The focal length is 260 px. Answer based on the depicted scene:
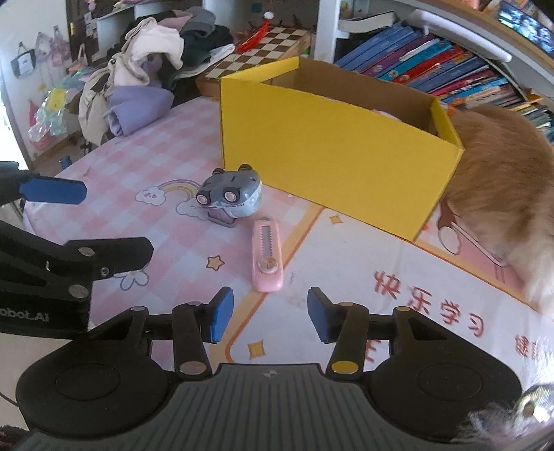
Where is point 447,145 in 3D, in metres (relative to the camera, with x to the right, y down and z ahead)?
(0.144, -0.069, 0.163)

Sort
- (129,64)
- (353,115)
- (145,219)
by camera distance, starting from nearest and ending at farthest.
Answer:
(353,115) < (145,219) < (129,64)

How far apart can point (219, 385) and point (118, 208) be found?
26.9 centimetres

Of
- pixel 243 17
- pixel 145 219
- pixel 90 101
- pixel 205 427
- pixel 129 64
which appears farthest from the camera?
pixel 243 17

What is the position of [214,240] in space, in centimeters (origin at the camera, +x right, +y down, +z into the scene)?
(-5.0, 0.9, 23.5)

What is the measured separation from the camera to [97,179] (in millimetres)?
294

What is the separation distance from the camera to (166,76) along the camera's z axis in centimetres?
43.7

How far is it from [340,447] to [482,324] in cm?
25.1

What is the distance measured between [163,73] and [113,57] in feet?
0.602

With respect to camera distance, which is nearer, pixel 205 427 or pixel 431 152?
pixel 205 427

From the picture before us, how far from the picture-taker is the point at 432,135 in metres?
0.166

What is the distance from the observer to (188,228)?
0.243m

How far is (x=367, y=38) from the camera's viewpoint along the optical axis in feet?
1.498

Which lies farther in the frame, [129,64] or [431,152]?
[129,64]

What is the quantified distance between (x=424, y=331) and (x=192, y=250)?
0.647ft

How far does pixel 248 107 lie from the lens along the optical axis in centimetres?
23.1

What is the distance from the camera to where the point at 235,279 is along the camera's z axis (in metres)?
0.209

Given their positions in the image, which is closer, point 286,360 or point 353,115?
point 286,360

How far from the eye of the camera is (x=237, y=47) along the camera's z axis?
0.492 m

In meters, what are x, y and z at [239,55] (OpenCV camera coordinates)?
(-0.064, -0.389, 0.475)

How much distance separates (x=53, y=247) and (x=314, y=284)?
7.29 inches

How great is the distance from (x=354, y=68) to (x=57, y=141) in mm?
2167

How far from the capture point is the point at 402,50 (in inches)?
16.52
